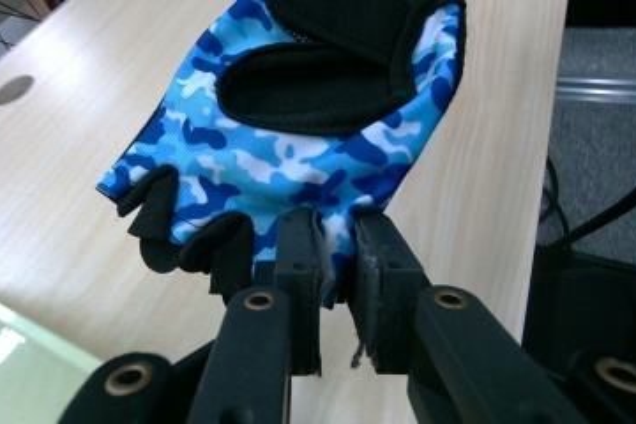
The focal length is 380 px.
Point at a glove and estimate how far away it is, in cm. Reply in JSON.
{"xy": [290, 126], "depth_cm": 9.7}
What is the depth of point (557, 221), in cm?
91.0
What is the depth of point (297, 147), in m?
0.10
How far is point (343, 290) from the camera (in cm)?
9.5
